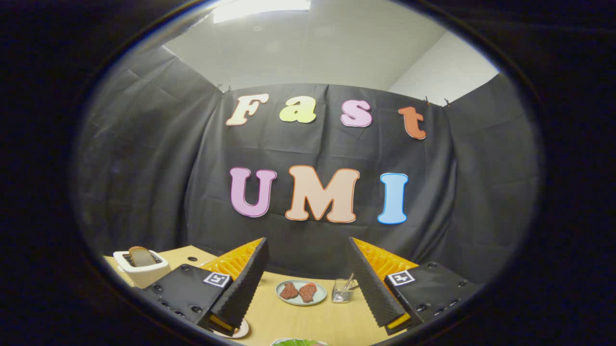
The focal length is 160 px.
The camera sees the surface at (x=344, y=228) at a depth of 692 millimetres.
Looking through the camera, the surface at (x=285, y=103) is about 836 millimetres away.
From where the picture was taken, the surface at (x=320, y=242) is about 692 millimetres away.
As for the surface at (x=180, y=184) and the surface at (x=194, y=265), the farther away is the surface at (x=180, y=184).
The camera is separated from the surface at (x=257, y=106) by 849 millimetres.
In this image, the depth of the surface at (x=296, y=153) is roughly 769 millimetres.
